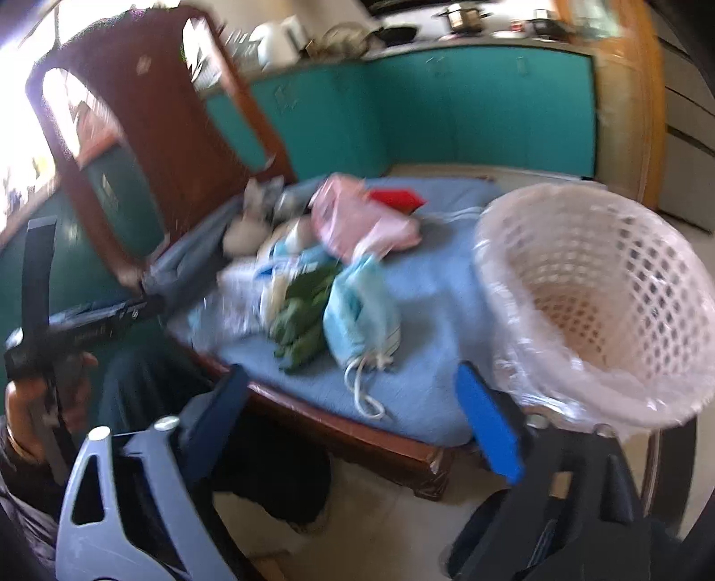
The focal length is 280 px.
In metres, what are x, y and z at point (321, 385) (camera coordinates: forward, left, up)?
(0.202, 0.024, -0.072)

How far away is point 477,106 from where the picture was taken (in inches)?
43.50

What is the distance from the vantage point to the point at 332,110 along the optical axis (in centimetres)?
105.6

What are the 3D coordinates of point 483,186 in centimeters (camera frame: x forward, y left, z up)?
(34.8, -18.8, 15.2)

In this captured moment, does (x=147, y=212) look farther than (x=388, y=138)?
No

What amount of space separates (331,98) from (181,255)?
107.9cm

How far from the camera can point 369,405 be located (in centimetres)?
17.9

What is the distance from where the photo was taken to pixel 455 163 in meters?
1.427

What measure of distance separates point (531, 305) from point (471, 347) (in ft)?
0.200

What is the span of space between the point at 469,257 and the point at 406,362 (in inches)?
5.15

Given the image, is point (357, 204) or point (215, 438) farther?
point (357, 204)

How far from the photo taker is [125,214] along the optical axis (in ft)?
1.420

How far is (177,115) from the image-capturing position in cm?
31.8

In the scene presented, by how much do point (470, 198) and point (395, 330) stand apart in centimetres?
23.4

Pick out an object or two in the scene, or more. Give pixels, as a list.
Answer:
- white basket [595, 308]

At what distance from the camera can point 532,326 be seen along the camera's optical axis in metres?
0.134

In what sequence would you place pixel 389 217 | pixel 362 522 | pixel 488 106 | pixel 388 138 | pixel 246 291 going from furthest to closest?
1. pixel 388 138
2. pixel 488 106
3. pixel 362 522
4. pixel 246 291
5. pixel 389 217

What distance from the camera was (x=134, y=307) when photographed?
0.185 m
